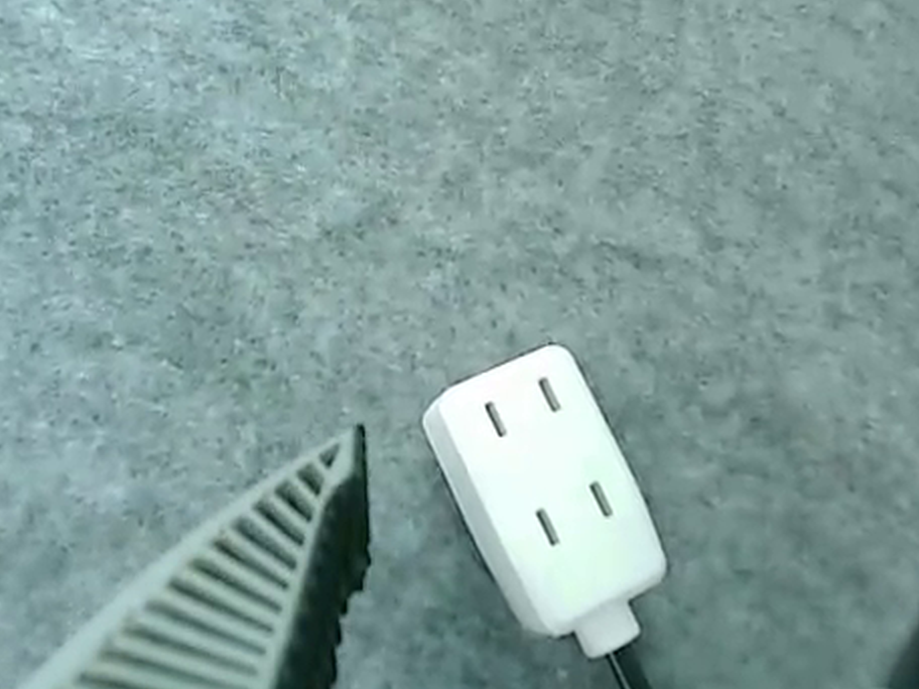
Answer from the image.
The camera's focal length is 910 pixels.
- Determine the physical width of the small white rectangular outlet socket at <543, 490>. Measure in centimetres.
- roughly 2.7 cm
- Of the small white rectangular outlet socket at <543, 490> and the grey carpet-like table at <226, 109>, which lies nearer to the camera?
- The small white rectangular outlet socket sits closer.
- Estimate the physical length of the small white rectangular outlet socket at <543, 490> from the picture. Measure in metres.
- Maybe 0.048 m.
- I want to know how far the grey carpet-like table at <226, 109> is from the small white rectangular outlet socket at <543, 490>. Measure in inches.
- That's roughly 3.4 in.
